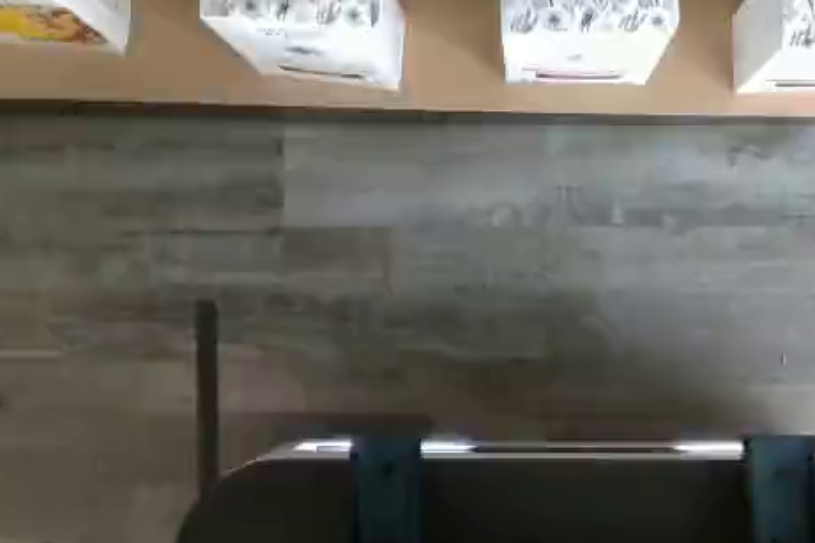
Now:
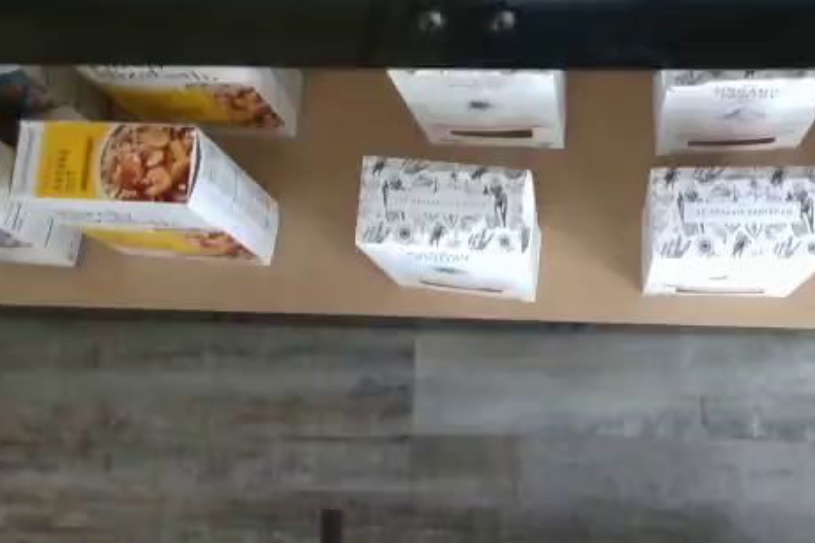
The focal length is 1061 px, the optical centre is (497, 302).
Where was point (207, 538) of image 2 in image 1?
[81, 331]
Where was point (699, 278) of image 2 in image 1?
[555, 59]
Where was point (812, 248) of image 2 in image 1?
[657, 21]
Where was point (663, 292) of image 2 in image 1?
[525, 78]
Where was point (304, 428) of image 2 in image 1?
[174, 222]
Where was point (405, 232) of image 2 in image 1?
[251, 5]
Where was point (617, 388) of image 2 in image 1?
[485, 179]
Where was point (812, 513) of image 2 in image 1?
[668, 295]
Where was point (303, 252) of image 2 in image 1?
[160, 38]
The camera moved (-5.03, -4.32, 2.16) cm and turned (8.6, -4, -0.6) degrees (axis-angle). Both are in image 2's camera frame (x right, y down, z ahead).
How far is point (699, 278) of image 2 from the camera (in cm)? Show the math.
Same point in image 1: (555, 59)
Lens distortion: small
Without the rotation = (555, 59) rotated by (-8.6, 4, 0.6) degrees = (629, 222)
Disparity in x = 629 - 699 = -70 px
Pixels from centre = 629 - 497 = 132 px
Depth = (focal length × move right - pixels from centre × move ahead) / disparity = (1061 × (-5.03) - 132 × 2.16) / (-70) = (-5336.83 - 285.12) / (-70) = -5621.95 / (-70) = 80.3 cm
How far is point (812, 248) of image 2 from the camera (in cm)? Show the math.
Same point in image 1: (657, 21)
Lens distortion: small
Without the rotation = (657, 21) rotated by (-8.6, 4, 0.6) degrees = (730, 186)
Disparity in x = 730 - 812 = -82 px
Pixels from centre = 730 - 497 = 233 px
Depth = (focal length × move right - pixels from centre × move ahead) / disparity = (1061 × (-5.03) - 233 × 2.16) / (-82) = (-5336.83 - 503.28) / (-82) = -5840.11 / (-82) = 71.2 cm
